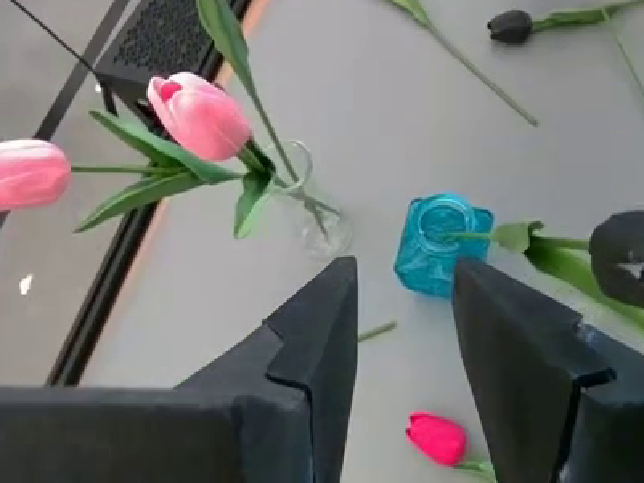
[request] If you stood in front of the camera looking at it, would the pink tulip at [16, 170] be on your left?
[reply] No
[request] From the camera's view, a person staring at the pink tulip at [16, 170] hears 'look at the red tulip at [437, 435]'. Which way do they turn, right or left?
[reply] Right
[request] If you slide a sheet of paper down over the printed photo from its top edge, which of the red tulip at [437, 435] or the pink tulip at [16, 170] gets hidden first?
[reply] The pink tulip
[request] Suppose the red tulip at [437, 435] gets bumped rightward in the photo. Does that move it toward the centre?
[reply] No
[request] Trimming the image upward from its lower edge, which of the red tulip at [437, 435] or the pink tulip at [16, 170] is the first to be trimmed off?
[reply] The red tulip
